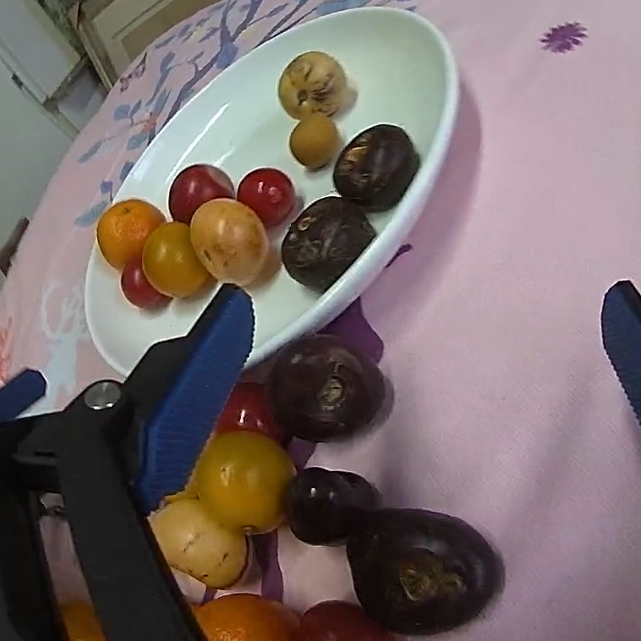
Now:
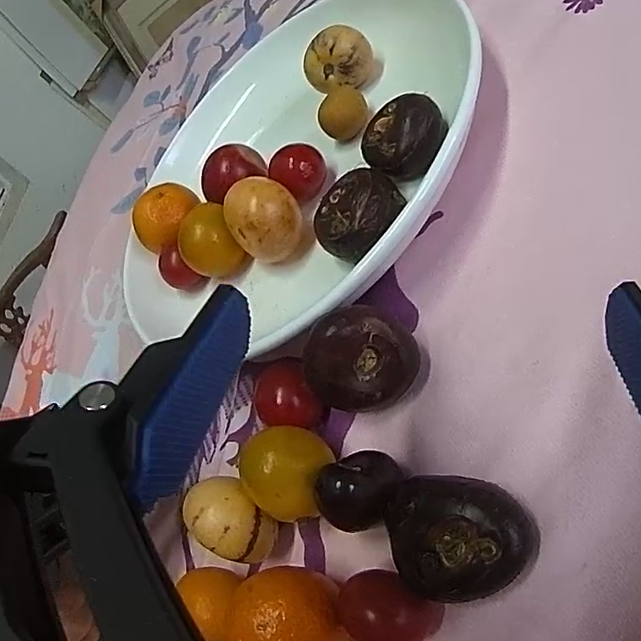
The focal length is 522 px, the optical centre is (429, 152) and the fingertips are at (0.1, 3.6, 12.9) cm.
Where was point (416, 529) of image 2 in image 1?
[380, 562]
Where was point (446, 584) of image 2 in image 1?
[409, 617]
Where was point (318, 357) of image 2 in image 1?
[282, 384]
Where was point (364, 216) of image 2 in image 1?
[333, 245]
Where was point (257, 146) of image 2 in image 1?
[226, 168]
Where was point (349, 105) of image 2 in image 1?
[322, 132]
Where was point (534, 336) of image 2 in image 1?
[502, 372]
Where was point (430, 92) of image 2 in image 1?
[404, 124]
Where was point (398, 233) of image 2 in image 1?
[367, 264]
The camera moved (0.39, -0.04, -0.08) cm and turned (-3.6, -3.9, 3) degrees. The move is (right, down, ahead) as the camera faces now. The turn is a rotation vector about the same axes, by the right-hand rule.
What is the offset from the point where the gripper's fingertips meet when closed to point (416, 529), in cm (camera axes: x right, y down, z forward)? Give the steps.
Match in image 1: (380, 562)
Lens distortion: too large to triangulate
Estimated depth: about 12.5 cm
Right of the camera: about -0.4 cm
Down from the camera: about 11.2 cm
From the fingertips = (right, down, depth) - fingertips = (-0.4, 11.2, 12.5) - (0.1, 3.6, 12.9) = (-0.5, 7.6, -0.4) cm
Between the fingers? no
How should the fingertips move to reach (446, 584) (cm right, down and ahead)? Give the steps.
Match in image 1: (409, 617)
Lens distortion: too large to triangulate
Estimated depth: about 11.2 cm
Right of the camera: about 0.5 cm
Down from the camera: about 12.5 cm
From the fingertips = (right, down, depth) - fingertips = (0.5, 12.5, 11.2) - (0.1, 3.6, 12.9) = (0.4, 8.9, -1.7) cm
Between the fingers? no
